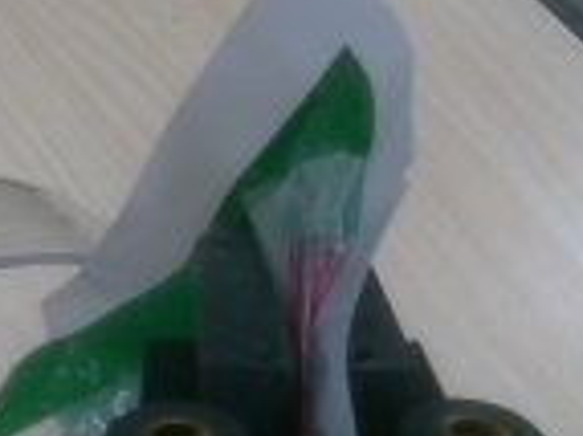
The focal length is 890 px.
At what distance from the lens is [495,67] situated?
0.45m

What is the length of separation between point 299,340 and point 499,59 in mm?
390

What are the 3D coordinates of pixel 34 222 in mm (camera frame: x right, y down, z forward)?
(-33, 1, 110)

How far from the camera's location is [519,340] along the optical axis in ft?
1.17

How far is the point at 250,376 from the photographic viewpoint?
0.261 feet

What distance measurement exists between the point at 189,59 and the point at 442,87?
0.401 feet

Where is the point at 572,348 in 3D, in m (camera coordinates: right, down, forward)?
(0.109, 0.051, 0.362)

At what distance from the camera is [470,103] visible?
427 millimetres

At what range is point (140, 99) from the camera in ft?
1.19

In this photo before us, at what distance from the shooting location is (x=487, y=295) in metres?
0.36

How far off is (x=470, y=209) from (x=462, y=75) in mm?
81

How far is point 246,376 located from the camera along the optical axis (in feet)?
0.26

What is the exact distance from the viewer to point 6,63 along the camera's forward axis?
349 mm

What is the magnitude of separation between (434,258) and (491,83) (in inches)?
4.58

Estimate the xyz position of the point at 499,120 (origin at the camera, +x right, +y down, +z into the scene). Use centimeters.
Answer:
(9.5, -4.5, 42.7)

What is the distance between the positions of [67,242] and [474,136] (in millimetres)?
326

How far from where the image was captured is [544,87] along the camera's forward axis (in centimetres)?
45.1

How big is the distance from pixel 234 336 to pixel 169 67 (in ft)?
1.01
